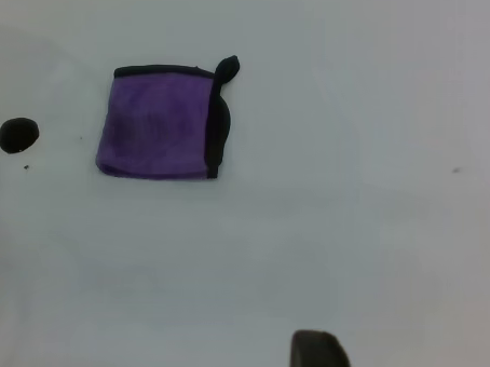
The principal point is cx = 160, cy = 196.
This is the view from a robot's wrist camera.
From the gripper camera's point of view, where exactly is the stain? Please answer with x, y, z in cm using the axes x right, y down, z forward.
=> (-13.1, -5.7, 61.1)
Along the camera axes (x right, y down, z forward), how far is the rag from the camera in each direction? Give signed values in cm.
=> (-0.3, -6.5, 59.6)
